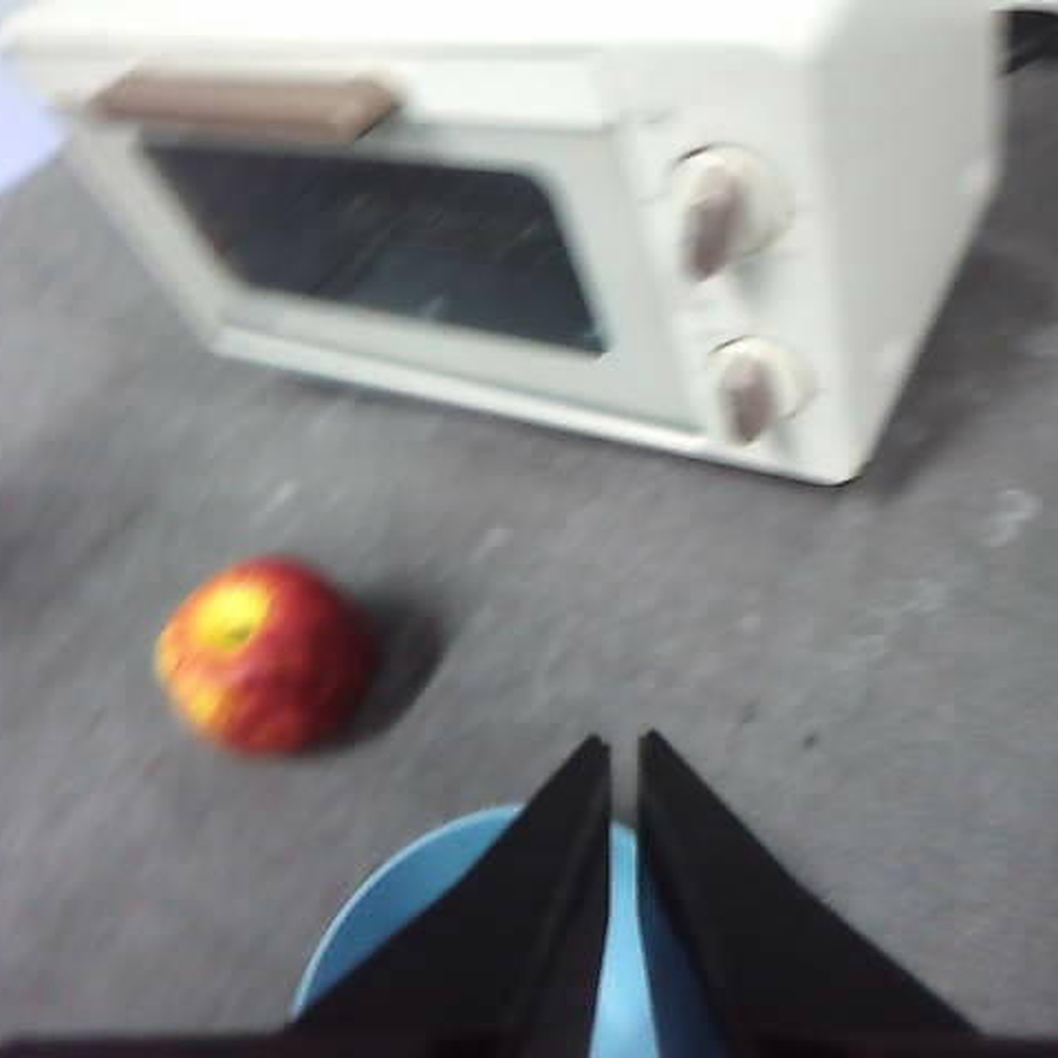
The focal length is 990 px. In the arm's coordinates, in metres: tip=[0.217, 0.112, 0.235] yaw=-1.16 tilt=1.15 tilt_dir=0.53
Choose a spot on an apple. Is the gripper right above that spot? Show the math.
Apple: at (265, 660)
Going straight down, the gripper lands: below the image
Offset right in the image: about -0.168 m
Offset up in the image: about 0.147 m
Image right, in the arm's axes = (cos(yaw), sin(yaw)) = (cos(-1.16), sin(-1.16)) = (0.399, -0.917)
Image up, in the arm's axes = (-sin(yaw), cos(yaw)) = (0.917, 0.399)
Move = offset right * image right + offset up * image up = -0.168 * (0.399, -0.917) + 0.147 * (0.917, 0.399) = (0.068, 0.213) m
New position = tip + move = (0.217, 0.112) + (0.068, 0.213) = (0.285, 0.325) m
Length of the move = sqrt(0.068^2 + 0.213^2) = 0.224 m
Lined up (within 0.02 m)? 0.224 >= 0.02, so no
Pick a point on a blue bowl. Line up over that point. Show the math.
Blue bowl: at (404, 887)
Going straight down, the gripper lands: below the image
Offset right in the image: about -0.107 m
Offset up in the image: about 0.064 m
Image right, in the arm's axes = (cos(yaw), sin(yaw)) = (cos(-1.16), sin(-1.16)) = (0.399, -0.917)
Image up, in the arm's axes = (-sin(yaw), cos(yaw)) = (0.917, 0.399)
Move = offset right * image right + offset up * image up = -0.107 * (0.399, -0.917) + 0.064 * (0.917, 0.399) = (0.016, 0.124) m
New position = tip + move = (0.217, 0.112) + (0.016, 0.124) = (0.233, 0.236) m
Length of the move = sqrt(0.016^2 + 0.124^2) = 0.125 m
Lined up before moving (within 0.02 m)? 0.125 >= 0.02, so no
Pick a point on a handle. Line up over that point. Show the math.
Handle: at (320, 111)
Going straight down, the gripper lands: below the image
Offset right in the image: about -0.102 m
Offset up in the image: about 0.254 m
Image right, in the arm's axes = (cos(yaw), sin(yaw)) = (cos(-1.16), sin(-1.16)) = (0.399, -0.917)
Image up, in the arm's axes = (-sin(yaw), cos(yaw)) = (0.917, 0.399)
Move = offset right * image right + offset up * image up = -0.102 * (0.399, -0.917) + 0.254 * (0.917, 0.399) = (0.192, 0.195) m
New position = tip + move = (0.217, 0.112) + (0.192, 0.195) = (0.409, 0.307) m
Length of the move = sqrt(0.192^2 + 0.195^2) = 0.274 m
Lined up before moving (within 0.02 m)? 0.274 >= 0.02, so no
